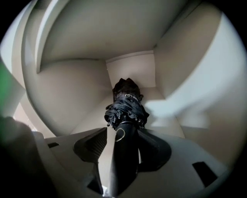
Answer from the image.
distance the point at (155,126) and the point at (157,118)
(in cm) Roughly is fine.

roughly 3 cm

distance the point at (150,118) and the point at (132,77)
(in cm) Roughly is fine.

roughly 28 cm

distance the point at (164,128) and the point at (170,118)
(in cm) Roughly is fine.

roughly 4 cm

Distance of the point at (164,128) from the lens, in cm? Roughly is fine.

The depth is 12 cm.

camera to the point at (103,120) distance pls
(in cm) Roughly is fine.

Maybe 19 cm.

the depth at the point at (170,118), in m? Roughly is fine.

Estimated at 0.13 m.

